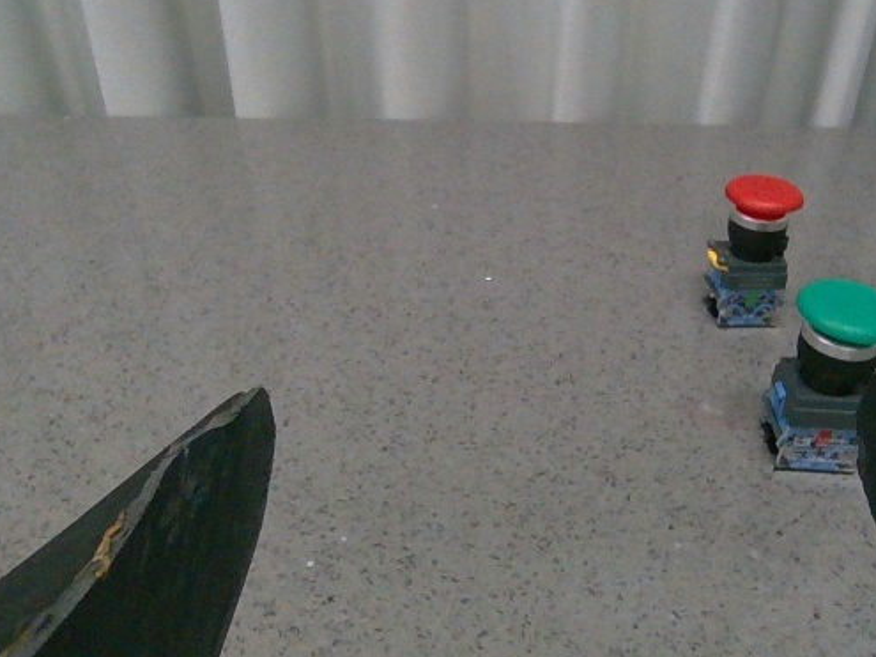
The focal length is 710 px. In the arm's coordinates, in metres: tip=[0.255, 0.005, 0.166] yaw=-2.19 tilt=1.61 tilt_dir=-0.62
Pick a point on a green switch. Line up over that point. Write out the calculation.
Green switch: at (848, 317)
Spot straight below the gripper: below the picture
Gap right in the picture ~ 0.127 m
Gap up in the picture ~ 0.141 m
Picture right, in the arm's axes = (cos(yaw), sin(yaw)) = (cos(-2.19), sin(-2.19)) = (-0.580, -0.814)
Picture up, in the arm's axes = (-sin(yaw), cos(yaw)) = (0.814, -0.580)
Move = gap right * picture right + gap up * picture up = 0.127 * (-0.580, -0.814) + 0.141 * (0.814, -0.580) = (0.041, -0.185) m
Target = tip + move = (0.255, 0.005) + (0.041, -0.185) = (0.296, -0.180) m
Length of the move = sqrt(0.041**2 + (-0.185)**2) = 0.189 m
Lined up already (within 0.02 m)? 0.189 >= 0.02, so no
